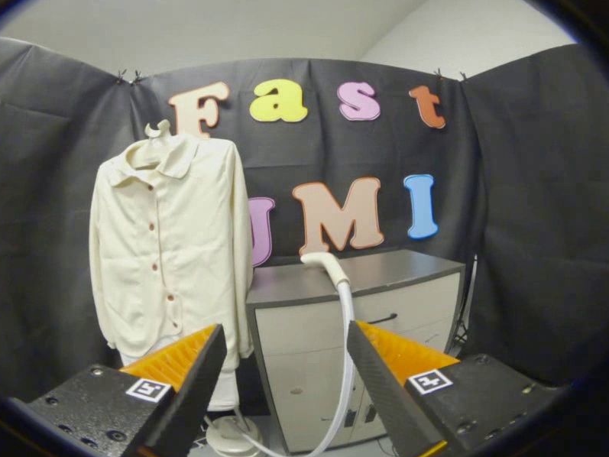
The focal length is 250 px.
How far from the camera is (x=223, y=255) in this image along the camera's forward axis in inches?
19.34

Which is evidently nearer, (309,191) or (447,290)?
(447,290)

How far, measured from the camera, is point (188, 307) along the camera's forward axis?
47.3 cm

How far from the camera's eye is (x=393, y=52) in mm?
1299

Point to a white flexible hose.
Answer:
[348,371]

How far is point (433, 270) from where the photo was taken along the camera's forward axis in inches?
20.75

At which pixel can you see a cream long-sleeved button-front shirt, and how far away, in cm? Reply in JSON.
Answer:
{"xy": [168, 244], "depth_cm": 47.9}

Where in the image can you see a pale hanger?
[162, 134]

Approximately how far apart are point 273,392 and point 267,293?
1.021ft

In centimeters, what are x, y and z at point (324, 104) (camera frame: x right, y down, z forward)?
(8.7, -56.7, 86.7)

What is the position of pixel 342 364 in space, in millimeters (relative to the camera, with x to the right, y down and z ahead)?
(93, 359, 482)

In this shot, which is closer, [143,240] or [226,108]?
[143,240]

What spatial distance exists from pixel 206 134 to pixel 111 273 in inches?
26.45

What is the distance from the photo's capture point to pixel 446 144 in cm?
92.2

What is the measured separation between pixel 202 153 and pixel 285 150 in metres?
0.41

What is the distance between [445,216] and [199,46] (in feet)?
6.63

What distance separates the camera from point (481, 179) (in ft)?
3.04

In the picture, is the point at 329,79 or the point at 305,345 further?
the point at 329,79

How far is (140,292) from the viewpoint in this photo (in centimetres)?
45.6

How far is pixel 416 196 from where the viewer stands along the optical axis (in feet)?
2.96
